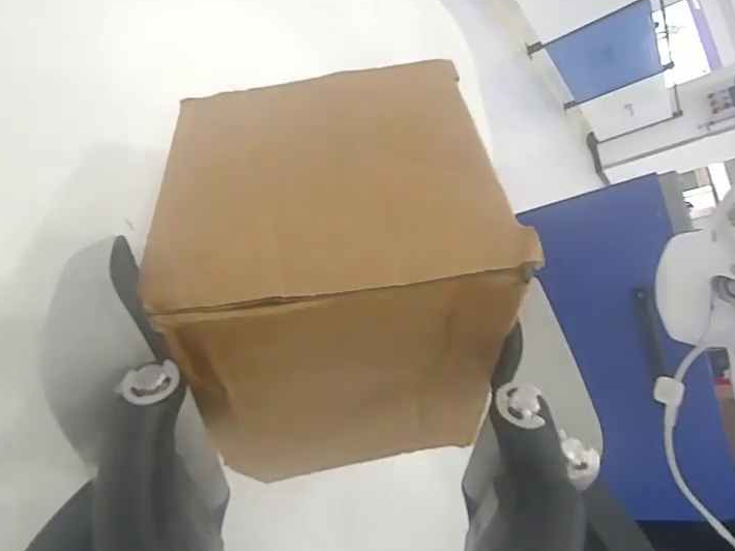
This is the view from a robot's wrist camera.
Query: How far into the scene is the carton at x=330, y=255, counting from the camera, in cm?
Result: Around 9.7 cm
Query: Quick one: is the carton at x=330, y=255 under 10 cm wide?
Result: Yes
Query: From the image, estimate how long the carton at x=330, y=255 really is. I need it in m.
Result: Around 0.108 m
